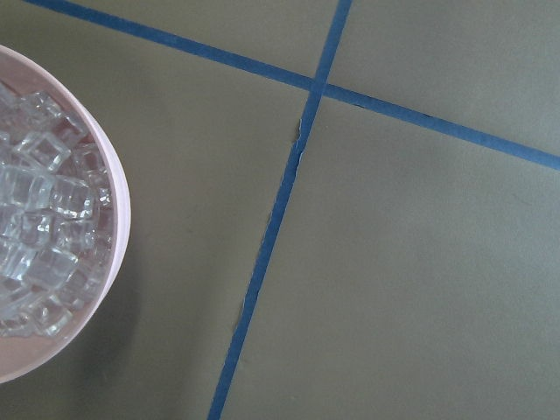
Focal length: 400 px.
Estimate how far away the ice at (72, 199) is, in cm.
25.6
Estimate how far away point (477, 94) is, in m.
0.318
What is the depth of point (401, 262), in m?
0.323
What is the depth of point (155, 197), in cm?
31.9
